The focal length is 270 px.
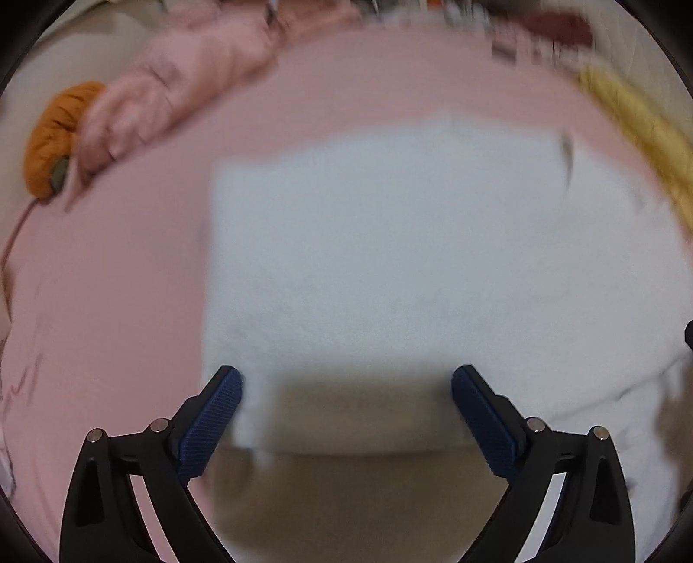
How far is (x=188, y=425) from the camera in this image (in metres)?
0.068

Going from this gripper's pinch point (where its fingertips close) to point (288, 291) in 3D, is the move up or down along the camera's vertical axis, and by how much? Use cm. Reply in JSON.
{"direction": "up", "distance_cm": 3.6}

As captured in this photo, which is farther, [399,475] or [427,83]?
[427,83]

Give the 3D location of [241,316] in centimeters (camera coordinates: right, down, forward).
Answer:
(-5.5, 1.1, 13.3)

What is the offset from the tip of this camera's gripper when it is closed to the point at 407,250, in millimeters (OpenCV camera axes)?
(33, -58, 10)

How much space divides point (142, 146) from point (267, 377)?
0.413 m

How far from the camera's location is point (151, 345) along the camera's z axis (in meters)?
0.140

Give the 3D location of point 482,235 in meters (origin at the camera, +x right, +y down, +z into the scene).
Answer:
(0.081, -0.035, 0.141)

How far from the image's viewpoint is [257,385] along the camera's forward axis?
12.1 cm

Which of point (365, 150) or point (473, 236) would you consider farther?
point (365, 150)

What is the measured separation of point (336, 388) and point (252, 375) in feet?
0.140

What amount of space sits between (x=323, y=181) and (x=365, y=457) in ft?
0.545

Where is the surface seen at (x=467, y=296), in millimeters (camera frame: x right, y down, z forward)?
(61, 1, 126)

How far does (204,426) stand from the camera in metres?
0.075

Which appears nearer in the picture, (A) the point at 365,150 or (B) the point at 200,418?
(B) the point at 200,418

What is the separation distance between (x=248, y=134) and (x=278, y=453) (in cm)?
28.9

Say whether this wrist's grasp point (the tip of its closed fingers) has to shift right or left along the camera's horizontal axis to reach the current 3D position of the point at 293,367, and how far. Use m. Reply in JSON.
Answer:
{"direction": "left", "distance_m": 0.025}

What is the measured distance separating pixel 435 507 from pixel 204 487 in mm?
118

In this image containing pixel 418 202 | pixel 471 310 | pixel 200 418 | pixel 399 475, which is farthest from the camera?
pixel 418 202

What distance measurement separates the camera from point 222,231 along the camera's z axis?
16.2 centimetres

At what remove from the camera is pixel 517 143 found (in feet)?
0.622

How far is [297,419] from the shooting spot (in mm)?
114

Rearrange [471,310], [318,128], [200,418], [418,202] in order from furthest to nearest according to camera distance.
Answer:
1. [318,128]
2. [418,202]
3. [471,310]
4. [200,418]

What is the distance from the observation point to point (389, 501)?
9.4 centimetres

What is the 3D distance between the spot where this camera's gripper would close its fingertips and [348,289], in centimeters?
3.8

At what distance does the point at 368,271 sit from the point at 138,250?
200mm

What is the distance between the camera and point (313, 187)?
0.552 feet
